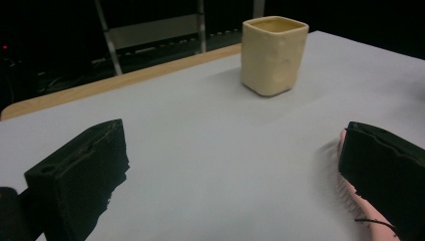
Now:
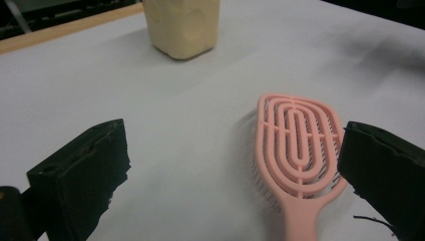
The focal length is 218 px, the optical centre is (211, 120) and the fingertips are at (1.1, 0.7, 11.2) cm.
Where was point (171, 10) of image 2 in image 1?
[267, 58]
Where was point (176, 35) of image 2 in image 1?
[267, 77]
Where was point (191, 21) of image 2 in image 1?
[281, 67]
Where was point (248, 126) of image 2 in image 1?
[327, 153]
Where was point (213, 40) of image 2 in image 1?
[292, 82]
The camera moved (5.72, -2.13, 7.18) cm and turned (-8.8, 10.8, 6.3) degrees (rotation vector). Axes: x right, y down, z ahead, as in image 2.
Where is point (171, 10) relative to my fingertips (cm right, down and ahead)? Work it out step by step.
Match in image 1: (267, 58)
Lens distortion: small
With the camera's turn undone = (267, 58) rotated by (8.8, -10.8, -6.3) degrees = (218, 18)
Shift in x = 218 - 171 = 47 px
Pixels from centre = 218 - 211 = 7 px
Depth = (focal length × move right - pixels from centre × move ahead) / shift = (218 × 5.72 - 7 × 7.18) / 47 = (1246.96 - 50.26) / 47 = 1196.7 / 47 = 25.5 cm
Right of the camera = (x - centre x) × depth / focal length = (171 - 211) × 25.5 / 218 = -4.7 cm
Down from the camera = (y - centre y) × depth / focal length = (10 - 120) × 25.5 / 218 = -12.9 cm
Offset = (right, down, depth) - fingertips = (-4.7, -12.9, 25.5) - (1.1, 0.7, 11.2) = (-5.8, -13.6, 14.3) cm
Between the fingers? no
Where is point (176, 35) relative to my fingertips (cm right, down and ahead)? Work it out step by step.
Match in image 1: (267, 77)
Lens distortion: small
With the camera's turn undone = (267, 77) rotated by (8.8, -10.8, -6.3) degrees = (219, 39)
Shift in x = 219 - 176 = 43 px
Pixels from centre = 219 - 211 = 8 px
Depth = (focal length × move right - pixels from centre × move ahead) / shift = (218 × 5.72 - 8 × 7.18) / 43 = (1246.96 - 57.44) / 43 = 1189.52 / 43 = 27.7 cm
Right of the camera = (x - centre x) × depth / focal length = (176 - 211) × 27.7 / 218 = -4.4 cm
Down from the camera = (y - centre y) × depth / focal length = (35 - 120) × 27.7 / 218 = -10.8 cm
Offset = (right, down, depth) - fingertips = (-4.4, -10.8, 27.7) - (1.1, 0.7, 11.2) = (-5.5, -11.5, 16.5) cm
Between the fingers? no
